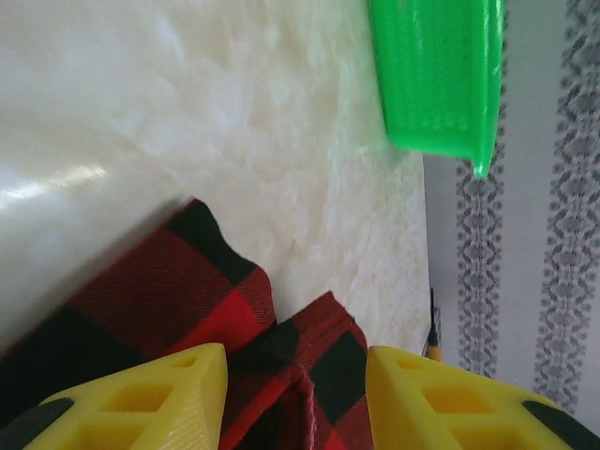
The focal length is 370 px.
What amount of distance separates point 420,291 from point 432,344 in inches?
5.67

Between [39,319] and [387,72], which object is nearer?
[39,319]

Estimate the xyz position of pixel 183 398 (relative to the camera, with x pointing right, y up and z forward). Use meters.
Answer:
(-0.019, -0.030, 0.065)

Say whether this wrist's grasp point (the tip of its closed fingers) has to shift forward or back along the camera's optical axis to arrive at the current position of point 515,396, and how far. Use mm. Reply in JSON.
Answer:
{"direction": "back", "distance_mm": 28}

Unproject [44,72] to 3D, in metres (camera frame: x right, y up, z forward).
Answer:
(-0.077, 0.048, 0.113)

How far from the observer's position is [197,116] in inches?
6.61

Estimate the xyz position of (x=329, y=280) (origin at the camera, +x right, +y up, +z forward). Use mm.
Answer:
(29, -42, 296)

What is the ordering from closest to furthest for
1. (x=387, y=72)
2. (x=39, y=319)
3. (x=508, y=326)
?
(x=39, y=319), (x=387, y=72), (x=508, y=326)

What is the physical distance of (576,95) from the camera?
0.487 metres

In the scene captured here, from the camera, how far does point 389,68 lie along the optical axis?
35.3 centimetres

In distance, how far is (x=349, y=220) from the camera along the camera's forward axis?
323 mm

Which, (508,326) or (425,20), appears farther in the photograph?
(508,326)

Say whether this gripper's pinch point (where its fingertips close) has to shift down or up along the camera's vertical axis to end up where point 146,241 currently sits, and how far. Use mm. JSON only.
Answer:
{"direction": "up", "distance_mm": 29}

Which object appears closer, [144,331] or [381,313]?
[144,331]

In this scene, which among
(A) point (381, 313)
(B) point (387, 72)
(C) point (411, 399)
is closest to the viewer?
(C) point (411, 399)

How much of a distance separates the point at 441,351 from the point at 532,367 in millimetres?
164

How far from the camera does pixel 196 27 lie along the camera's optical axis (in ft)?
0.541

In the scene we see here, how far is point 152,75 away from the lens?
0.146m

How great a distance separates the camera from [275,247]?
22.8 centimetres

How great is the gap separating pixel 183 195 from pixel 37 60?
70mm

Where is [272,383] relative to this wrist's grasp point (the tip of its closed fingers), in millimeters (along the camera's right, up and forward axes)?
(-8, -20, 35)

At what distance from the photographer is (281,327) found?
17.1 centimetres

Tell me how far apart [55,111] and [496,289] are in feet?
2.323

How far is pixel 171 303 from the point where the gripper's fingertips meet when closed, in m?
0.057

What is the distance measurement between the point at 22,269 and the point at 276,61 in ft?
0.560

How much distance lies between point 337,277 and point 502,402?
245 mm

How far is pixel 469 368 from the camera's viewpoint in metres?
0.755
